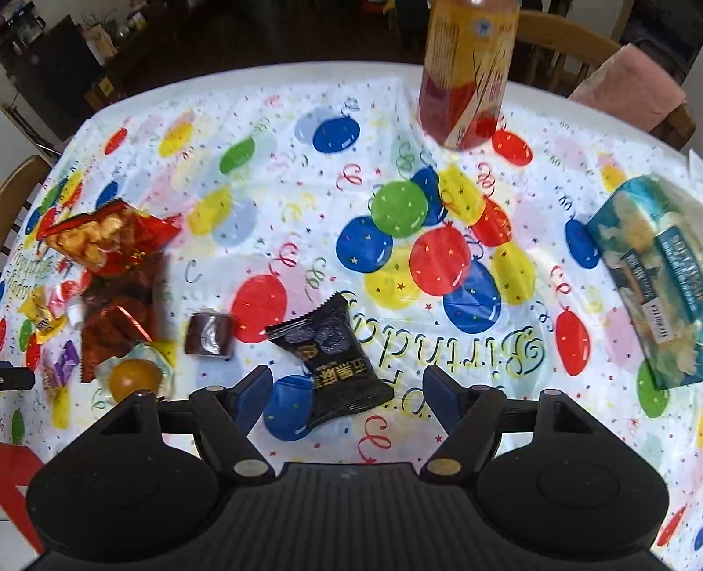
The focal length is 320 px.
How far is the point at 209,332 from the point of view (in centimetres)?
20.3

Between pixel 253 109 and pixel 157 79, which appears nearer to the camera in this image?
pixel 253 109

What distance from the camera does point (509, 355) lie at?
0.645ft

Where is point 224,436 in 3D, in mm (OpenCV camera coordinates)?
(-28, 33, 67)

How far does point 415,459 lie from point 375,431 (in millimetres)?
31

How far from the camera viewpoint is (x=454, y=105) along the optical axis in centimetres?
21.5

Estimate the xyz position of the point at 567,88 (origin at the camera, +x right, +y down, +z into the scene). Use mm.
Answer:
(451, -417, 462)

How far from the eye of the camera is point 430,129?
25.4 centimetres

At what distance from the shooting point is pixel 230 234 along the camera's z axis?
0.251 meters

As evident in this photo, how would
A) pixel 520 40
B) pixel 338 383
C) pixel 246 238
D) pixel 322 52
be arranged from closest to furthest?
pixel 338 383, pixel 246 238, pixel 520 40, pixel 322 52

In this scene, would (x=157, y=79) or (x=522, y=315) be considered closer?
(x=522, y=315)

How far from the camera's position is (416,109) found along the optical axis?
26.9cm

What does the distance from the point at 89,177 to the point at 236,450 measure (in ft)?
1.460

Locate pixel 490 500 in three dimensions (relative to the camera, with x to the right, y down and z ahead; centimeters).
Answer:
(2.5, 3.6, 4.5)

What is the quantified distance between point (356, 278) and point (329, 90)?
220 millimetres

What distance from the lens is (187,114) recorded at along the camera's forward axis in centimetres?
32.2

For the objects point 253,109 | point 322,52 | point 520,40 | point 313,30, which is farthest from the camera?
point 313,30

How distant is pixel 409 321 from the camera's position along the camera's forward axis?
213 millimetres

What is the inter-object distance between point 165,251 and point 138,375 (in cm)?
11.2

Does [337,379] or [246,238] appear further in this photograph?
[246,238]

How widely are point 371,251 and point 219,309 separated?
0.118 metres

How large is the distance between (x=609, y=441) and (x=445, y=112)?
0.820ft

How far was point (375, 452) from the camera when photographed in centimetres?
18.7
